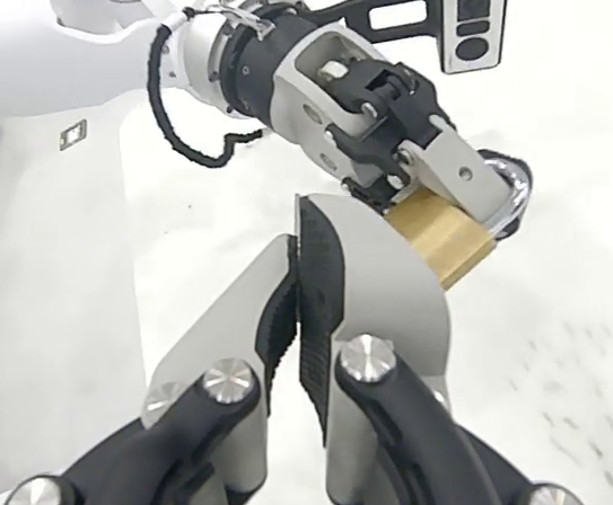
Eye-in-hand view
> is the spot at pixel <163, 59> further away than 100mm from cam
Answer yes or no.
yes
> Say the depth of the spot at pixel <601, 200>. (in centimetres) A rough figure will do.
33cm
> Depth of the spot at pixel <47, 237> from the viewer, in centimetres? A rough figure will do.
188cm
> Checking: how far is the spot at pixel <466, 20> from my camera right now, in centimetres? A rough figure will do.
28cm
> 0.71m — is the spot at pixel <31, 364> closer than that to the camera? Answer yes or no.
no
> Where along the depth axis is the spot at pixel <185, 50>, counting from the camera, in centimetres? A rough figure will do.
28cm
